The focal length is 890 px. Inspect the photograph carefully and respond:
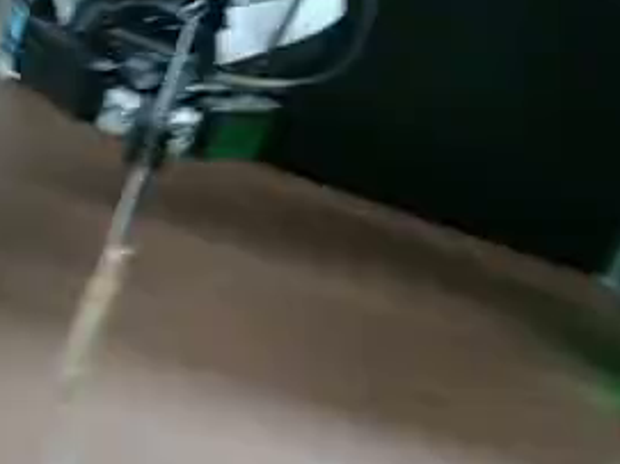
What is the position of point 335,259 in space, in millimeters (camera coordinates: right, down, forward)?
(35, 38, 1197)

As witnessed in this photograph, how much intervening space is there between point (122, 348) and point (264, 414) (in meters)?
0.138

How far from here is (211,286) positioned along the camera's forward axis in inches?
38.30

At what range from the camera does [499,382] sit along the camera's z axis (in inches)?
39.33

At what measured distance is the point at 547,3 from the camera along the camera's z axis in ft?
4.769

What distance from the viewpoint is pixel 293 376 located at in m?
0.844

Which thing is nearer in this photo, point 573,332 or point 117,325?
point 117,325

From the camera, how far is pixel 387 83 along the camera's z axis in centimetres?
149.0

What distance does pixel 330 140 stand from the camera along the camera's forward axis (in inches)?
59.84

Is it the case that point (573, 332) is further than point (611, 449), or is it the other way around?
point (573, 332)

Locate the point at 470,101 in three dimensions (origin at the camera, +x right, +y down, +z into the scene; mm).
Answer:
(270, -218, 1501)

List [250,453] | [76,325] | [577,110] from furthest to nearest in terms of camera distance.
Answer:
[577,110] → [76,325] → [250,453]

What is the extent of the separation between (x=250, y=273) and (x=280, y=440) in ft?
1.128

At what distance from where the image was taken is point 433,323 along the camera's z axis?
3.625ft

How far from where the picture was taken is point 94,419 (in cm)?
67.0

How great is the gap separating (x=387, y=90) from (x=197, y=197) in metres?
0.430

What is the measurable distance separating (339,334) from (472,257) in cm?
52.8

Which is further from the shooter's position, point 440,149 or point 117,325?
point 440,149

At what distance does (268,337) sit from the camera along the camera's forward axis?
2.974 feet

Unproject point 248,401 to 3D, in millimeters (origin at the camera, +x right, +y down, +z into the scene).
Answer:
(-54, 149, 773)

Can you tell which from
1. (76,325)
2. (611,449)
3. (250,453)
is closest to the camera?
(250,453)

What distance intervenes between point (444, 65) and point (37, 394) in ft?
3.277

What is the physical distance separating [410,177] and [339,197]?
0.140m
